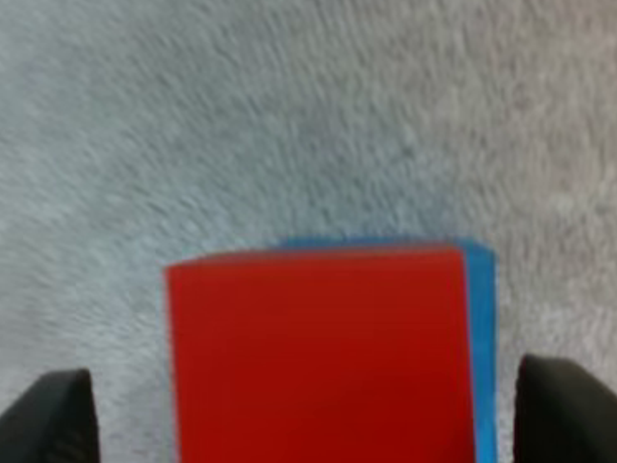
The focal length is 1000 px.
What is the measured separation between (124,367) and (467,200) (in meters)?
0.083

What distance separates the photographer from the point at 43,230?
0.220 meters

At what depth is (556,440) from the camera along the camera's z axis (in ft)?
0.364

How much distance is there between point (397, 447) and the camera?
12.3 centimetres

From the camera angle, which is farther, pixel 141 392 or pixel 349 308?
pixel 141 392

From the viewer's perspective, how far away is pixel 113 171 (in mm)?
218

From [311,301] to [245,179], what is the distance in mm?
98

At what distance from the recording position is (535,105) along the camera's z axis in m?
0.215

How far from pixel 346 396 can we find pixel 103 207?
0.365ft

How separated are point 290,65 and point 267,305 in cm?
10.3

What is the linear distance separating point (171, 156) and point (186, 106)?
0.037ft

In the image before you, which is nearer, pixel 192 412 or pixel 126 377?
pixel 192 412

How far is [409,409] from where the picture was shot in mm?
122

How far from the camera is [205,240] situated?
21.9 centimetres

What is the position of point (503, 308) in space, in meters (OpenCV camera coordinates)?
(0.042, 0.016, 0.219)

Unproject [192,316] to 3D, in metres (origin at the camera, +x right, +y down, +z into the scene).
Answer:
(-0.014, 0.011, 0.124)

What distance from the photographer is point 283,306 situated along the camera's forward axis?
0.122 metres

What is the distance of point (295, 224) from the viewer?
0.715ft

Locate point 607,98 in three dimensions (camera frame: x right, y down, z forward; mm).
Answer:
(62, -28, 214)

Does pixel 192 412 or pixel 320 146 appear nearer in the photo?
pixel 192 412
